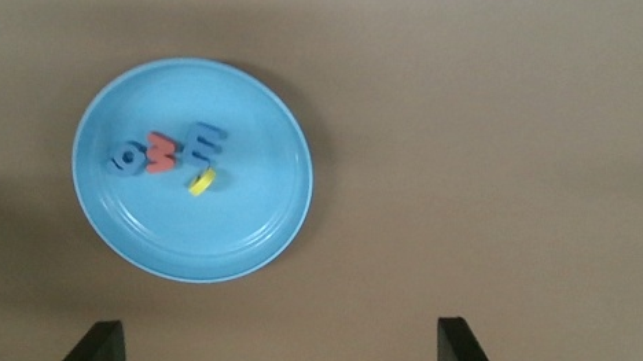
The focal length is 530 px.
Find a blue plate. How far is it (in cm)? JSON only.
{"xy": [221, 234], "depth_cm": 47.2}
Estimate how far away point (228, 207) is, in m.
0.46
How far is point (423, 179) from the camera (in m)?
0.46
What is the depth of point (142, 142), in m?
0.45
